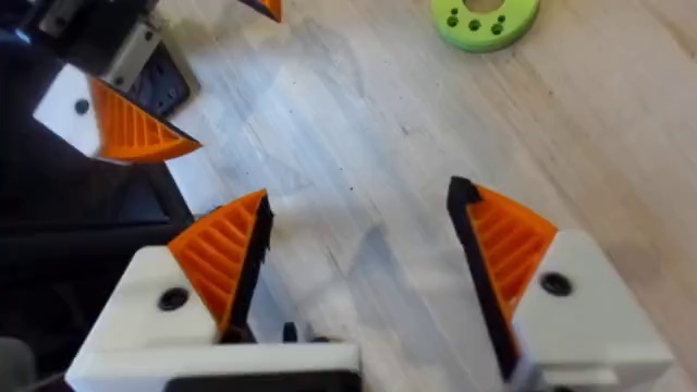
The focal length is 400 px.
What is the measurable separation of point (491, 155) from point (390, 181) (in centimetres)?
9.4

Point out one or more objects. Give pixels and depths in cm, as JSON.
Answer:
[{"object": "green disc", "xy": [484, 22], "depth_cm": 34.6}]

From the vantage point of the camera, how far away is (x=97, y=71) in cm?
27.0

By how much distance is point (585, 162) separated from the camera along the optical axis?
1.093ft

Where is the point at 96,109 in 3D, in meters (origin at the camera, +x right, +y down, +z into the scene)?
(-0.161, -0.051, 0.249)

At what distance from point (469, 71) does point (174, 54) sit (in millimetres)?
338

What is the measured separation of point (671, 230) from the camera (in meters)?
0.312

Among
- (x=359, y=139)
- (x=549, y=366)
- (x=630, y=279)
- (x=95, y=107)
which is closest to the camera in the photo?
(x=549, y=366)

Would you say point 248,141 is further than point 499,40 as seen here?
Yes

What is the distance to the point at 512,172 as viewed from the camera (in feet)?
1.144

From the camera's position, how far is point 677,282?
12.11 inches

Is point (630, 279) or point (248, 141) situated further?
point (248, 141)

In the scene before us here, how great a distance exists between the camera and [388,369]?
0.361m

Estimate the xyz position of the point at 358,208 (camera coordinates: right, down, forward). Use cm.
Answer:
(0.5, 1.7, 38.5)

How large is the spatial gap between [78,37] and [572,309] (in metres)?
0.315

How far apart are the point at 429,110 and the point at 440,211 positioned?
0.096 metres

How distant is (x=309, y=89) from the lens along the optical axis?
0.413 meters

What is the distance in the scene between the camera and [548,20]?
0.351 metres
